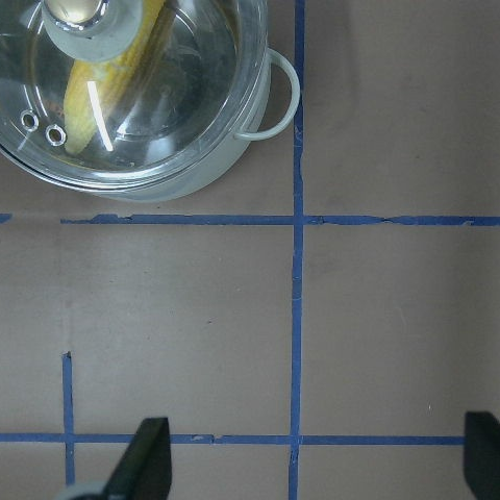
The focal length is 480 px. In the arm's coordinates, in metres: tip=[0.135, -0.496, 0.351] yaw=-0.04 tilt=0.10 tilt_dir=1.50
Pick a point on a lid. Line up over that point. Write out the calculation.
Lid: at (183, 63)
Spot straight below the gripper: (290, 300)
Error right in the image: about -0.096 m
Error up in the image: about 0.234 m
Image right, in the arm's axes = (cos(yaw), sin(yaw)) = (cos(-0.04), sin(-0.04)) = (0.999, -0.040)
Image up, in the arm's axes = (-sin(yaw), cos(yaw)) = (0.040, 0.999)
Move = error right * image right + error up * image up = -0.096 * (0.999, -0.040) + 0.234 * (0.040, 0.999) = (-0.087, 0.238) m
New position = tip + move = (0.135, -0.496) + (-0.087, 0.238) = (0.048, -0.258) m
Distance to move = sqrt((-0.087)^2 + 0.238^2) = 0.253 m
Already lined up (within 0.02 m)? 0.253 >= 0.02, so no
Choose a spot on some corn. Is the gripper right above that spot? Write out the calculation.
Corn: at (83, 90)
Spot straight below the gripper: (290, 300)
Error right in the image: about -0.173 m
Error up in the image: about 0.195 m
Image right, in the arm's axes = (cos(yaw), sin(yaw)) = (cos(-0.04), sin(-0.04)) = (0.999, -0.040)
Image up, in the arm's axes = (-sin(yaw), cos(yaw)) = (0.040, 0.999)
Move = error right * image right + error up * image up = -0.173 * (0.999, -0.040) + 0.195 * (0.040, 0.999) = (-0.165, 0.202) m
New position = tip + move = (0.135, -0.496) + (-0.165, 0.202) = (-0.030, -0.294) m
Distance to move = sqrt((-0.165)^2 + 0.202^2) = 0.261 m
Lined up (within 0.02 m)? 0.261 >= 0.02, so no
